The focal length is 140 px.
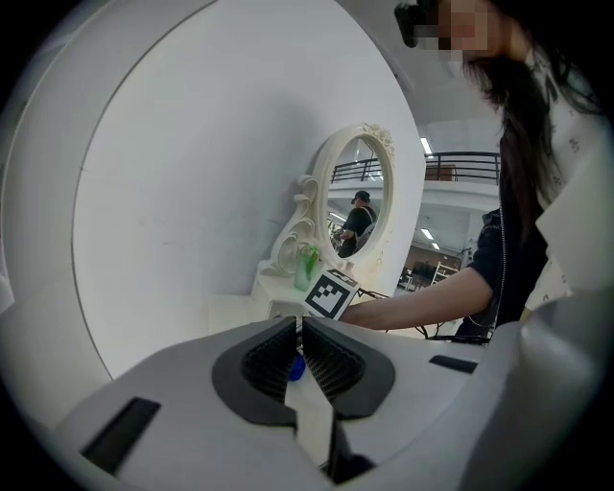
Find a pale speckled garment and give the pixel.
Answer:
[573, 136]

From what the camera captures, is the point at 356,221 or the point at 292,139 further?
the point at 356,221

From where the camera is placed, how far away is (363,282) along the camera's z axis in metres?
0.72

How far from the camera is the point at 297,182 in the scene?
417 mm

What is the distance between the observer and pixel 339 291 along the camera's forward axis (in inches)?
7.85

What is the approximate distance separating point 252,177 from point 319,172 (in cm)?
20.1

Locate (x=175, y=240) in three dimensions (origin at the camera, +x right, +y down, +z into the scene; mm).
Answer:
(-335, -16, 303)

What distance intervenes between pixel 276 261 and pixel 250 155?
1.005 feet

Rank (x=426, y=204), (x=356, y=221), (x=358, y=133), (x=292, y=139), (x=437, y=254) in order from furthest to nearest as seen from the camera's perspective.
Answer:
(x=437, y=254) > (x=426, y=204) > (x=356, y=221) > (x=358, y=133) > (x=292, y=139)

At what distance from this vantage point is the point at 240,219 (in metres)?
0.38

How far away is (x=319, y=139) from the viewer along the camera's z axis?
42.0 centimetres

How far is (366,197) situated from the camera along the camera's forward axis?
0.63m

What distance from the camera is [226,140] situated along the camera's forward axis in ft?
0.99

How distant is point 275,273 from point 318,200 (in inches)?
10.09

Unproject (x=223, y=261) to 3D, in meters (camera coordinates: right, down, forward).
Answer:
(-0.232, 0.043, 0.382)

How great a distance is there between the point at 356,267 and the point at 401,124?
93.1 cm

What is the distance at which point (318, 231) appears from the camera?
1.527ft

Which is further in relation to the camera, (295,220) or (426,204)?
(426,204)
